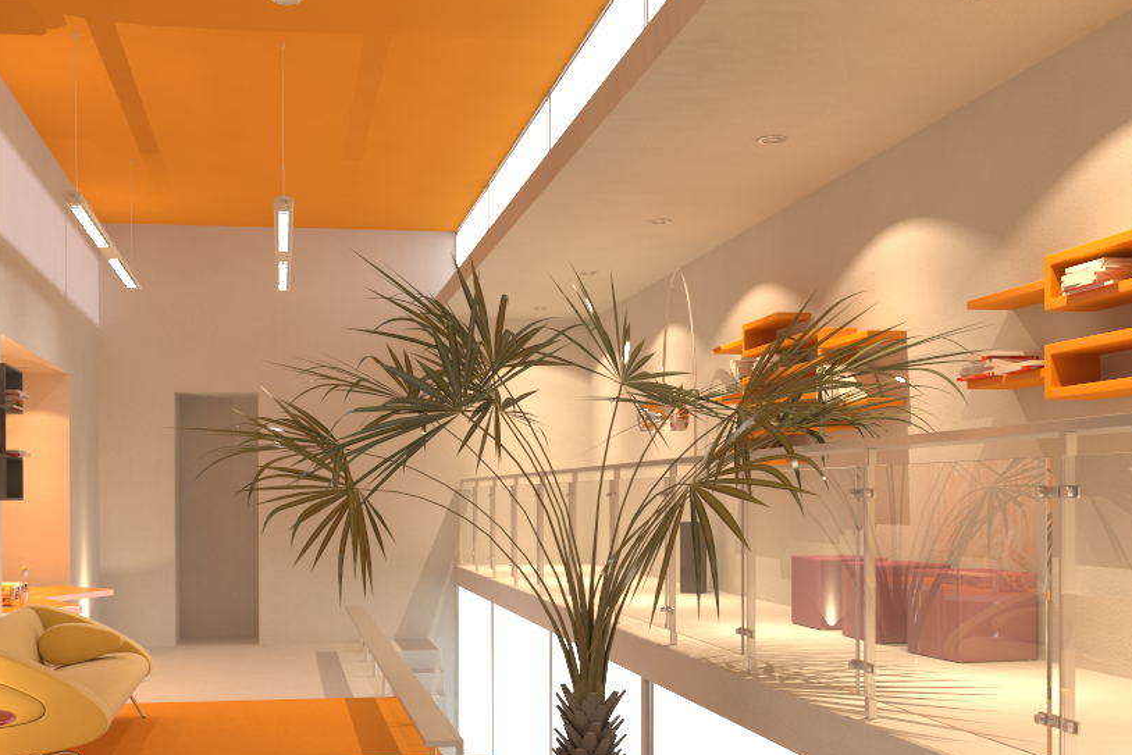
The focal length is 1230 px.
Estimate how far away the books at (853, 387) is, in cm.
678.1
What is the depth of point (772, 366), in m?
7.80
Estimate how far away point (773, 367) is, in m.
7.81
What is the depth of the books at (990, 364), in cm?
541.3
